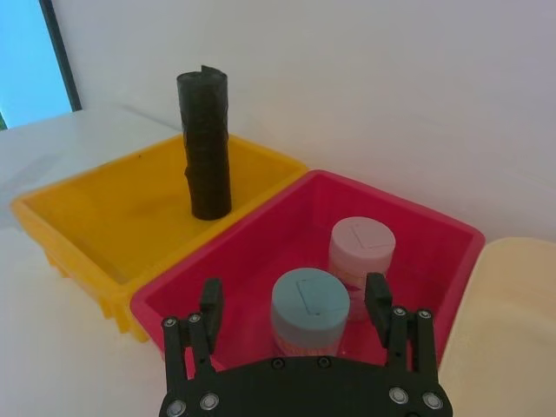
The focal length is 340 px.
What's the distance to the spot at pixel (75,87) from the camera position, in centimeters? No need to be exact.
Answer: It's about 76 cm away.
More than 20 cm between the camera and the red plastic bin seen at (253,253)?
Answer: yes
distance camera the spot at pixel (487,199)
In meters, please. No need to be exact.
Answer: It's about 0.35 m away.
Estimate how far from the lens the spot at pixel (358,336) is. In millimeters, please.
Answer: It's roughly 284 mm from the lens.
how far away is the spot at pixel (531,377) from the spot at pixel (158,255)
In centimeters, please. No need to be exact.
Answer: Around 35 cm, point to point.
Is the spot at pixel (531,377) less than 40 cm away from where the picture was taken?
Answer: yes
